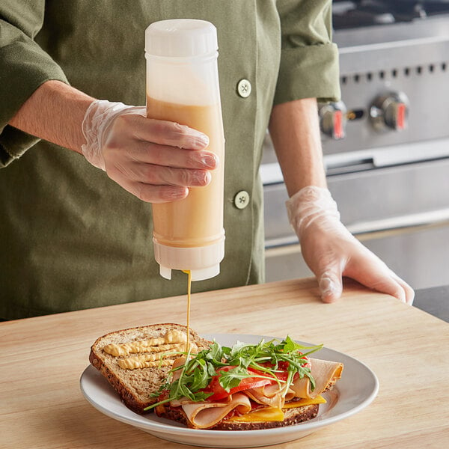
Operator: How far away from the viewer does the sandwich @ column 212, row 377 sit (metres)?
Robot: 1.147 m
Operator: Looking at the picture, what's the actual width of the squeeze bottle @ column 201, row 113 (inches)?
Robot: 2.7 in
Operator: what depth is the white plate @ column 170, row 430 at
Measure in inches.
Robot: 42.7 in
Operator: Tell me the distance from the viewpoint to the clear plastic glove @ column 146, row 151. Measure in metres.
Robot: 1.178 m
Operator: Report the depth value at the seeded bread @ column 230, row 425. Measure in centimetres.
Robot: 111.8 cm
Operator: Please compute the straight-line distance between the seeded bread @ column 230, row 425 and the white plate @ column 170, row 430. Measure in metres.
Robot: 0.061 m
